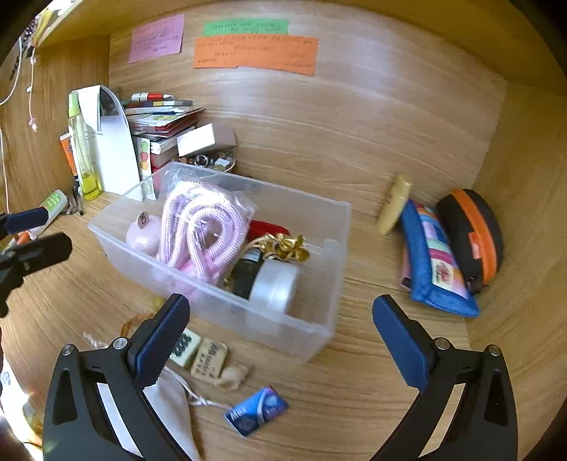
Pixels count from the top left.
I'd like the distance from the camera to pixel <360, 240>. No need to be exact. 32 cm, roughly.
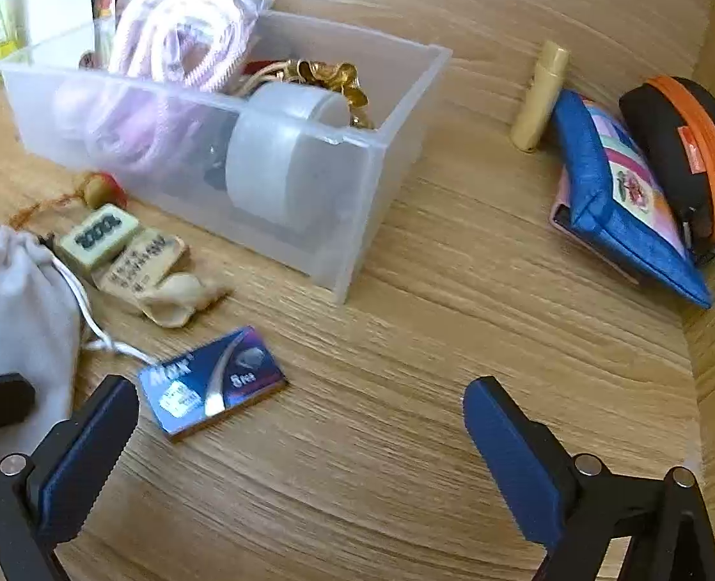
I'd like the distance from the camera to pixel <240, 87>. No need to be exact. 18 cm, roughly.
